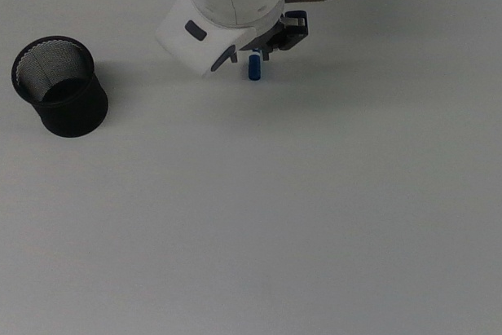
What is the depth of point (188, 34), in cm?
66.0
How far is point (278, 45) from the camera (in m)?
0.832
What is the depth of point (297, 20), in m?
0.783
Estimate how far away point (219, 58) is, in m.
0.660
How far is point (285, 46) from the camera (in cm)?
82.5
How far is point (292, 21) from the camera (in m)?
0.780
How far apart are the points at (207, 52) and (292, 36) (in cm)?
15.7
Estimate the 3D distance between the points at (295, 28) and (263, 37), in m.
0.072
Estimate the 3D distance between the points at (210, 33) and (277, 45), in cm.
18.5
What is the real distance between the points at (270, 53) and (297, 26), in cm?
9.1
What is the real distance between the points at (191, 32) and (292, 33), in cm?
16.1
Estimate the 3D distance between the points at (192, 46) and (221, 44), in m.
0.027
